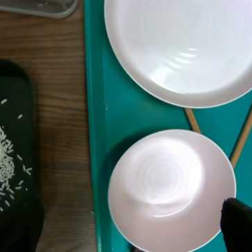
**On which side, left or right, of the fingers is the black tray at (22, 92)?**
For alignment with the black tray at (22, 92), the direction of travel is left.

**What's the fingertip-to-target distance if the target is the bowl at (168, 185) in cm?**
Distance from the claw tips to the bowl at (168, 185) is estimated at 16 cm.

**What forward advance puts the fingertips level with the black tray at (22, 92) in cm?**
Depth-wise, along the approach, the black tray at (22, 92) lies in front of the fingers by 15 cm.

